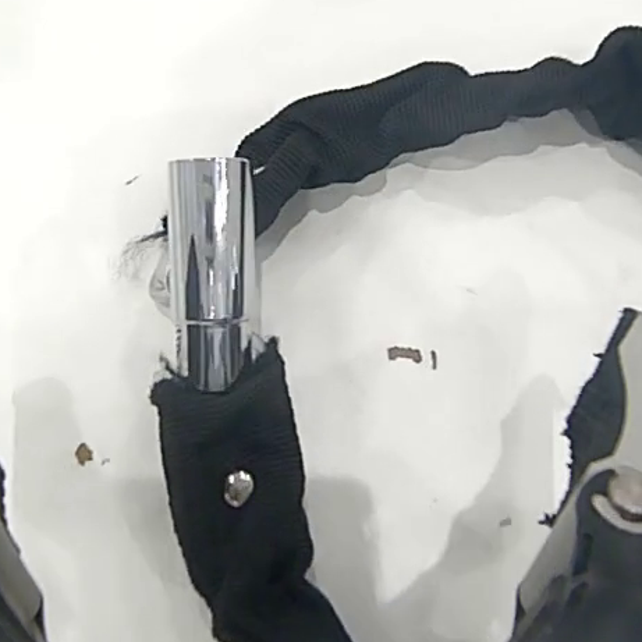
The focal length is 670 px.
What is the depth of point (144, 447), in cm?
16.0
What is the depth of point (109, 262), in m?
0.180
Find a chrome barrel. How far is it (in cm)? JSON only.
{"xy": [209, 265], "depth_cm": 12.4}
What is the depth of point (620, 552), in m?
0.078
